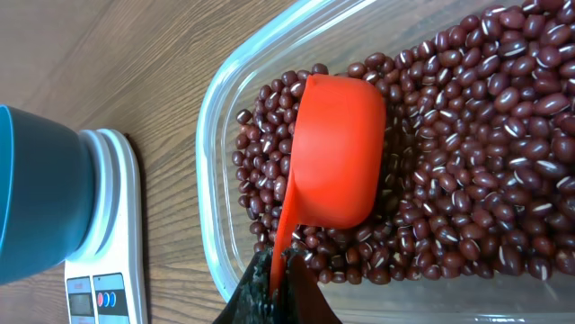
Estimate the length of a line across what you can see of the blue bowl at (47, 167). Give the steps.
True size ≈ 13.4 cm
Opposite edges: (47, 120), (47, 268)
Size in the image = 268 - 120 = 148 px
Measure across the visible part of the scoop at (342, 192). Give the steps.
True size ≈ 3.1 cm
Opposite edges: (288, 182), (374, 198)
Size in the image = sqrt((374 - 288)^2 + (198 - 182)^2) = 87 px
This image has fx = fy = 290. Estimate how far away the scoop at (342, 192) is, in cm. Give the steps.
Depth = focal length * true size / size in the image = 290 * 3.1 / 87 = 10.3 cm
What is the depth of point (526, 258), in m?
0.090
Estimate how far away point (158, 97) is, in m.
0.307
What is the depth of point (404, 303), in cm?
14.2
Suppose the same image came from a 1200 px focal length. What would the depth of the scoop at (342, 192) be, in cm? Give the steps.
Depth = focal length * true size / size in the image = 1200 * 3.1 / 87 = 42.8 cm
